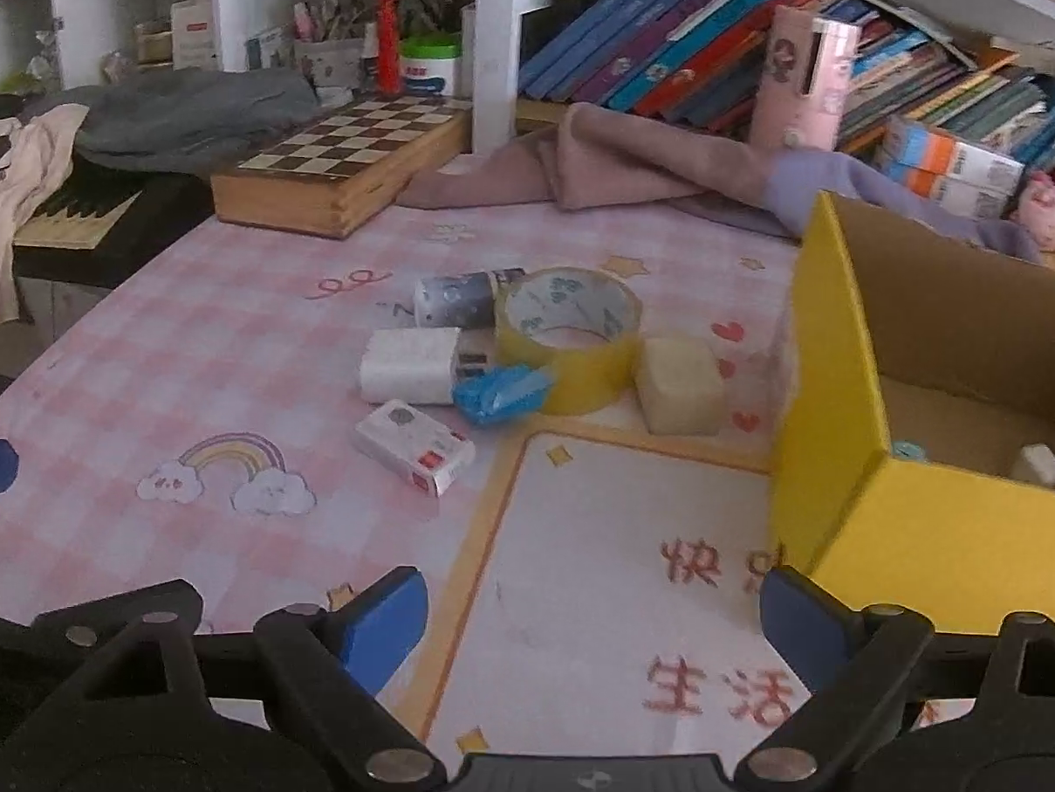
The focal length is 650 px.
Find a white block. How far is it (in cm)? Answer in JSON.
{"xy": [409, 365], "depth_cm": 34.0}
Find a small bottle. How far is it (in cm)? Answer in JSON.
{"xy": [455, 299], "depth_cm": 39.0}
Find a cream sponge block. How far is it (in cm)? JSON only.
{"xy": [682, 387], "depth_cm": 34.5}
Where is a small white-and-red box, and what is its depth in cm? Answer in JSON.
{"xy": [414, 448], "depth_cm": 31.1}
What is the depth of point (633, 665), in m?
0.26
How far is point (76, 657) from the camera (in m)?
0.06
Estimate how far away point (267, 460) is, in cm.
31.4
